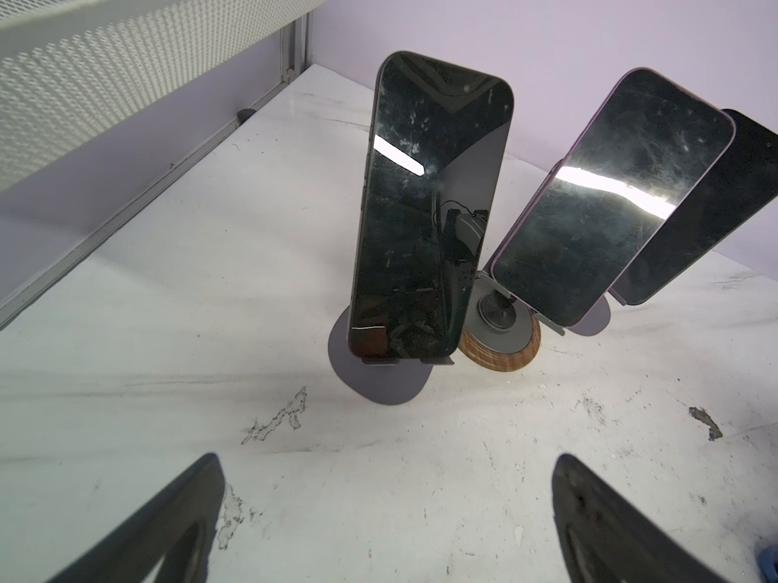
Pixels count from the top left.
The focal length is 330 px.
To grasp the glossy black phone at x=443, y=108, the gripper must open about 0.070 meters.
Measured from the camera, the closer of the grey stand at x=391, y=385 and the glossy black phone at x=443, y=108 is the glossy black phone.
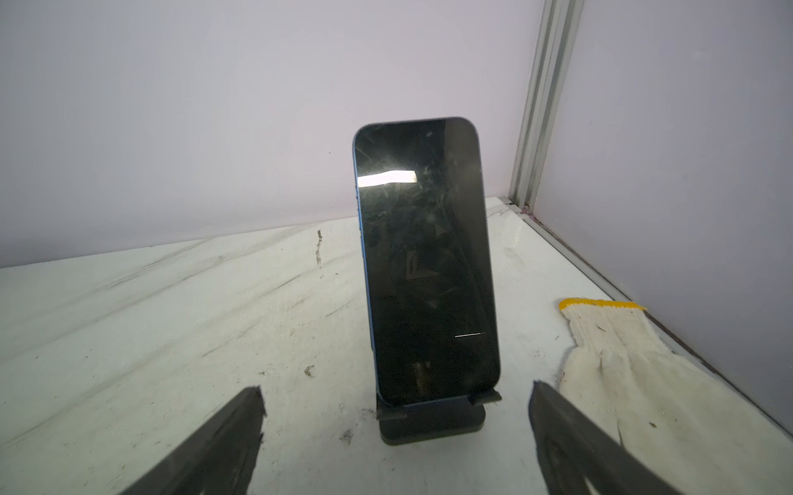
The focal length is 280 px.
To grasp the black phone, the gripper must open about 0.073 meters.
